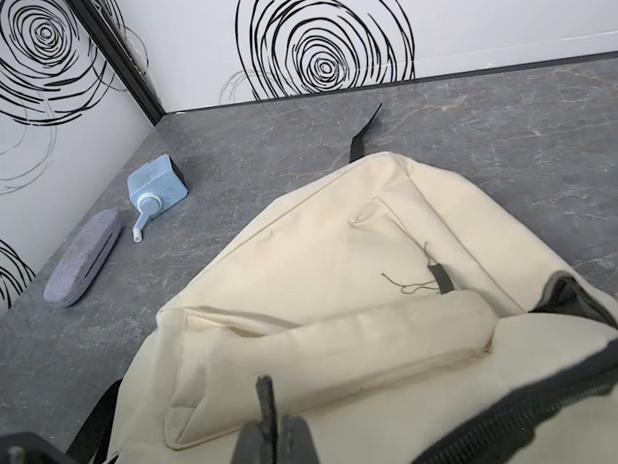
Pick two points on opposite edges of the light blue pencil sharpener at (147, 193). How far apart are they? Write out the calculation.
Physical size: about 7.5 cm
Edges: (129, 176), (164, 210)
Size in pixels = sqrt((164 - 129)^2 + (210 - 176)^2) = 49 px
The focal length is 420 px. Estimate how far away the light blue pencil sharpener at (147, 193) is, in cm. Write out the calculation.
Depth = focal length * physical size / size in pixels = 420 * 7.5 / 49 = 64.3 cm
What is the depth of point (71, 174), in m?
0.825
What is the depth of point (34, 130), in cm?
77.2
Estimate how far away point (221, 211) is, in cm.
60.8
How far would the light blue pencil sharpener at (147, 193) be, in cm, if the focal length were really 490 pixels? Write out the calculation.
Depth = focal length * physical size / size in pixels = 490 * 7.5 / 49 = 75.0 cm
